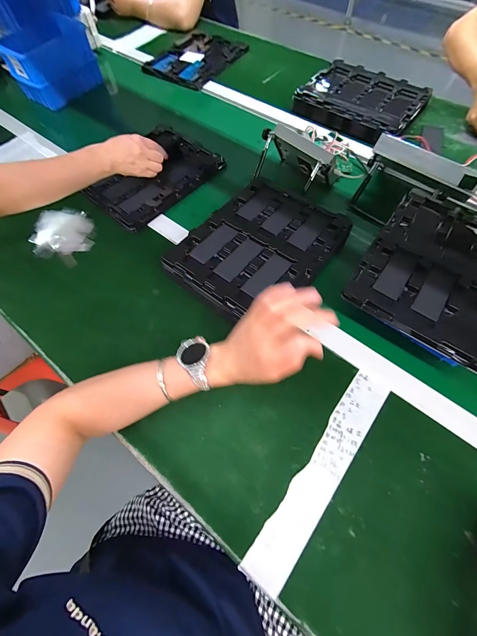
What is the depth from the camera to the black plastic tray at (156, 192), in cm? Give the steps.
Edge pixels: (111, 217), (196, 142)
Actual size parallel to the image plane: about 25.4 cm
Size in pixels = sqrt((196 - 111)^2 + (217 - 142)^2) = 113 px
Focal length: about 280 px
Distance = focal length * actual size / size in pixels = 280 * 25.4 / 113 = 62.9 cm
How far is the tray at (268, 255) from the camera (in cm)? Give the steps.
Edge pixels: (162, 263), (351, 223)
Actual size parallel to the image plane: about 34.7 cm
Size in pixels = sqrt((351 - 162)^2 + (263 - 223)^2) = 193 px
Distance = focal length * actual size / size in pixels = 280 * 34.7 / 193 = 50.3 cm
